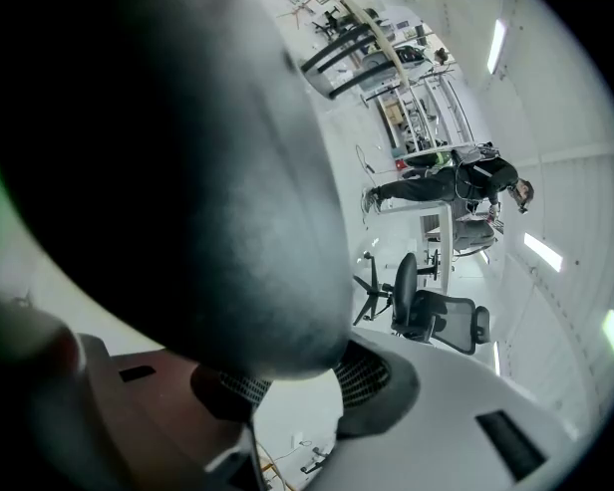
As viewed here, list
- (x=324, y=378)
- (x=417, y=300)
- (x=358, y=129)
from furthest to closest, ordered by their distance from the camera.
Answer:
(x=358, y=129) > (x=417, y=300) > (x=324, y=378)

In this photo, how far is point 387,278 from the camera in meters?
1.90

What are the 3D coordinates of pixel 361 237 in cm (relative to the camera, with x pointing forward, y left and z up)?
(138.2, -51.4, 7.8)

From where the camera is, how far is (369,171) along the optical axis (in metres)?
1.68

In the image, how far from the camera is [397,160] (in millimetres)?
3022

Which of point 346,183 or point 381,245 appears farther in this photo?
point 381,245

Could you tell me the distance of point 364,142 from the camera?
170.4 cm

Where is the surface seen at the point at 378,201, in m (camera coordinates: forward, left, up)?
(1.690, -0.854, 0.533)

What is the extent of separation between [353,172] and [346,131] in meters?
0.50

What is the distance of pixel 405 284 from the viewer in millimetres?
848

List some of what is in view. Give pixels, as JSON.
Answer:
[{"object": "smooth dark tube", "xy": [188, 174]}]

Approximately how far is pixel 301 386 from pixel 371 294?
2.932 feet

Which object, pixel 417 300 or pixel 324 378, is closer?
pixel 324 378

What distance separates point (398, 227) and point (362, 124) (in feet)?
5.80

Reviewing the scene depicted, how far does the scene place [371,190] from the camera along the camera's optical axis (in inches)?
64.86

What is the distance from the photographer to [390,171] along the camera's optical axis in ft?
8.12

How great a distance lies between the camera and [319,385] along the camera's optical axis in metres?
0.88

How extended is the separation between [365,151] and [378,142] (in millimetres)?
913
